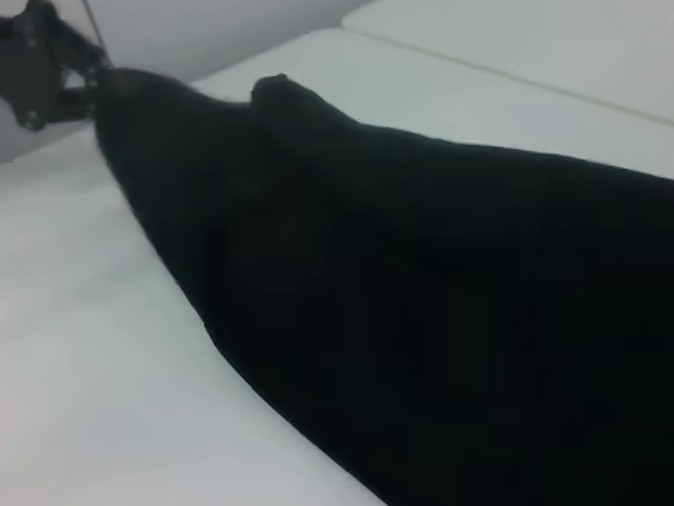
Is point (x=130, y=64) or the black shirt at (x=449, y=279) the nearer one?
The black shirt at (x=449, y=279) is closer.
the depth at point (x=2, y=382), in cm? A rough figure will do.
Depth: 49cm.
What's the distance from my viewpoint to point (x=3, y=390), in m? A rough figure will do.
0.49m or so.
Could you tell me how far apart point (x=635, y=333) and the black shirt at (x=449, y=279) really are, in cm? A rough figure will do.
approx 9cm
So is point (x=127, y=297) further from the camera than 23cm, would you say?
Yes
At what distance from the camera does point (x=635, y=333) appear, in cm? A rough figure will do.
About 40cm.
